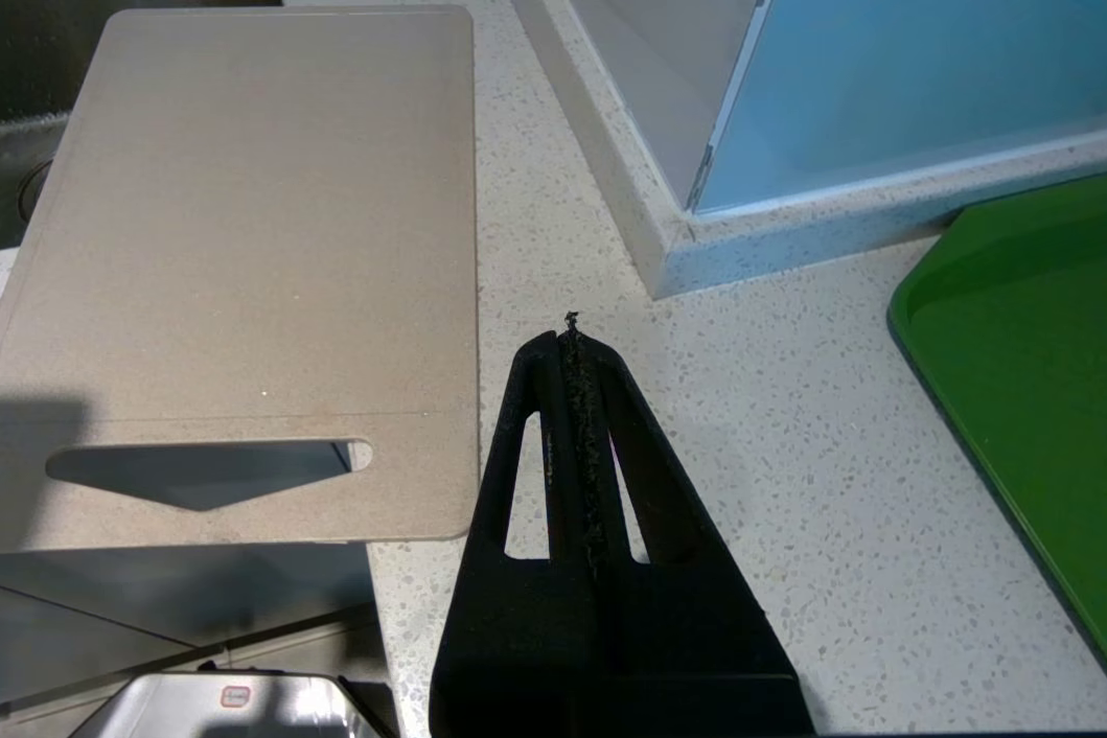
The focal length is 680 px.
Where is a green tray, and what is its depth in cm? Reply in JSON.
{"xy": [1055, 386], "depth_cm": 33.3}
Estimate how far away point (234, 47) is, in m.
0.456
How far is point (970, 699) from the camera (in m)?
0.263
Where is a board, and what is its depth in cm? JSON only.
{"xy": [249, 241], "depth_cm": 37.7}
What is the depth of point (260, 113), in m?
0.425
